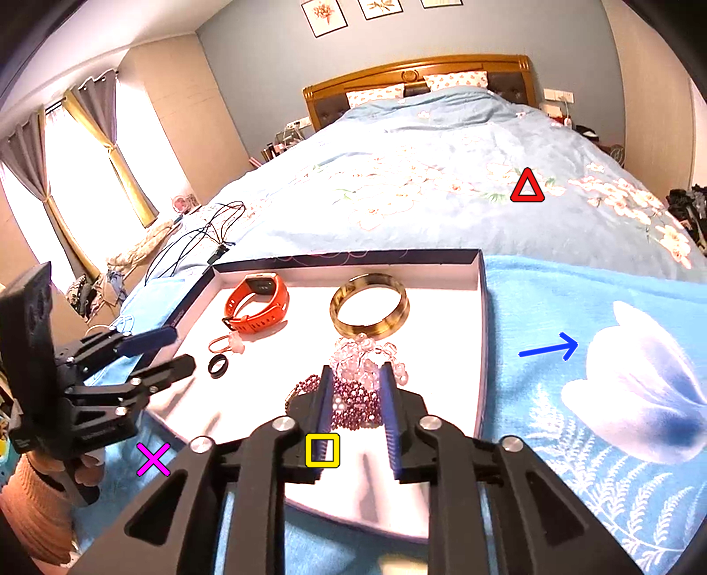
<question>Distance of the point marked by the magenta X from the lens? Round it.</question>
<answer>0.16 m</answer>
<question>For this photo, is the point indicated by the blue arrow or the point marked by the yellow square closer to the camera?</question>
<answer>The point marked by the yellow square</answer>
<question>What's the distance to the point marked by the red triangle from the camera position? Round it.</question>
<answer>0.48 m</answer>
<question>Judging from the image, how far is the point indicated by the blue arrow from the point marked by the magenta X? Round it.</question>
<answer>0.34 m</answer>
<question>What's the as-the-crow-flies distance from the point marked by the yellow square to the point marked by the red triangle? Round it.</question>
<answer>0.65 m</answer>
